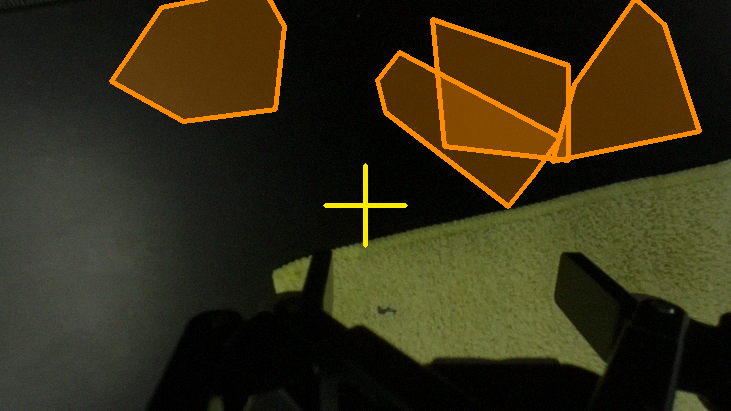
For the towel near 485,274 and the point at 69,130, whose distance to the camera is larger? towel near 485,274
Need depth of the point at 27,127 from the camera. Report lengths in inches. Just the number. 6.6
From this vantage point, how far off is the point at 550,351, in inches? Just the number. 8.4
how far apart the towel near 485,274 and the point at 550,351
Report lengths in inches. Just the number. 2.3
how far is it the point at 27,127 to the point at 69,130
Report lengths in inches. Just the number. 0.6
